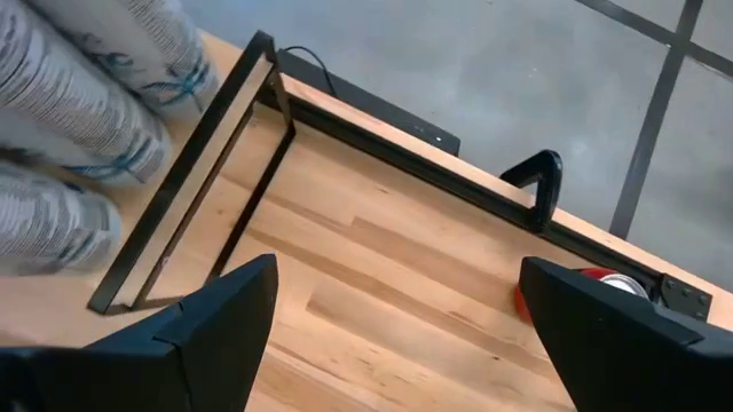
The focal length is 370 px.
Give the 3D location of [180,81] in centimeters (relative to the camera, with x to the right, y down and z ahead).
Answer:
(-11.6, -7.4, 22.0)

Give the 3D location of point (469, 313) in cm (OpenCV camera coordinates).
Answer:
(10.4, 11.7, 40.5)

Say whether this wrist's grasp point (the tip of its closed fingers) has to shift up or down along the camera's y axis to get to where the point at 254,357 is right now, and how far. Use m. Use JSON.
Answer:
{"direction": "down", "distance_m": 0.018}

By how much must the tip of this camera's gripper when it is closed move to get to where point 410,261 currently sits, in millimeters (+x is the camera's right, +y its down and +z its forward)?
(30, 42, 300)

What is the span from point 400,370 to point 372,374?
0.096 feet

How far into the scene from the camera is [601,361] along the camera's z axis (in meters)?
0.076

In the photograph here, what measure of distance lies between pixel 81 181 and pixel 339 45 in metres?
1.312

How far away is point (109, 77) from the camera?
0.193 metres

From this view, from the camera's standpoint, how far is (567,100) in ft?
4.792

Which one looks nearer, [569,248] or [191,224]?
[191,224]

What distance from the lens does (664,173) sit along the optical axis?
145.1cm

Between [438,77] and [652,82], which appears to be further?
[652,82]

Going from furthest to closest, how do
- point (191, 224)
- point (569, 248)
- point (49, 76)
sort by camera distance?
1. point (569, 248)
2. point (191, 224)
3. point (49, 76)

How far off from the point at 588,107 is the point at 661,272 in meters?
1.261

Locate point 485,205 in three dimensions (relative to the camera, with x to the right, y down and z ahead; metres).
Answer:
(0.125, -0.001, 0.420)

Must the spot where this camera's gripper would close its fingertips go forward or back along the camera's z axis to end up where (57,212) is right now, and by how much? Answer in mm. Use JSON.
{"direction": "forward", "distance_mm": 76}

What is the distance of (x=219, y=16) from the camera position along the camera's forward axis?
4.441ft

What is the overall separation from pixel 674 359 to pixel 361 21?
1552mm

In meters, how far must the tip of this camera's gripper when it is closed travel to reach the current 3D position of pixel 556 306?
0.039

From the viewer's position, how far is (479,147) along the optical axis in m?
1.384

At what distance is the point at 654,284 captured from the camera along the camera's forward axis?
1.359 feet

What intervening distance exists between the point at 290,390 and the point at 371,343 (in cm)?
9.4

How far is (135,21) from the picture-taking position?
169 millimetres

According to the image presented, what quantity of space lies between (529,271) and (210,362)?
0.082 m

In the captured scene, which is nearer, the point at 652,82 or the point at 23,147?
the point at 23,147

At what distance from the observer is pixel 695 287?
0.417m

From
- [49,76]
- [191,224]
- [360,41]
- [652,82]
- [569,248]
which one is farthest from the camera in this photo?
[652,82]
